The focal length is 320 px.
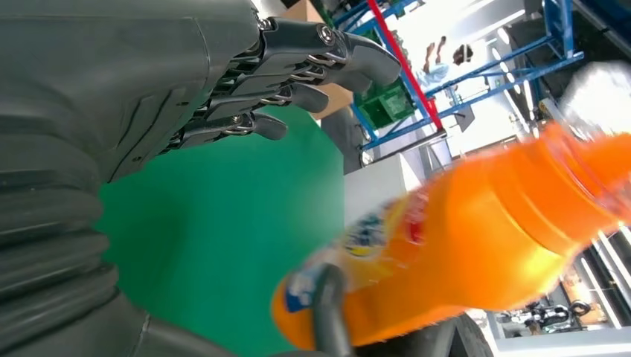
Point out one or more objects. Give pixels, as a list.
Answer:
- bottle (461,245)

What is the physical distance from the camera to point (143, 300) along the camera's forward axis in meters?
0.319
